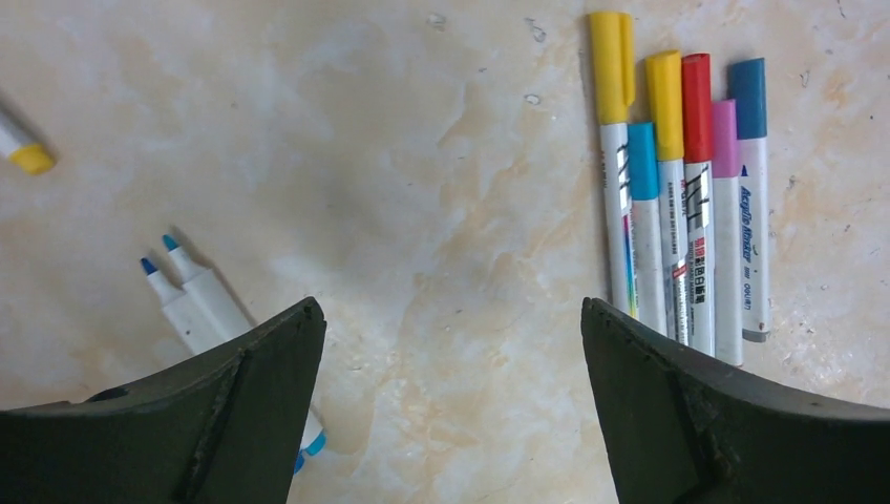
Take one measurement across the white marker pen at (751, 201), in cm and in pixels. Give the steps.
Real size ≈ 12.1 cm
Opposite edges: (746, 60), (757, 342)
Size in pixels = sqrt((757 - 746)^2 + (342 - 60)^2) = 282 px
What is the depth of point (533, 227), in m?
0.192
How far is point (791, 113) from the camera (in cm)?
19.0
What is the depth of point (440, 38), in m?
0.171
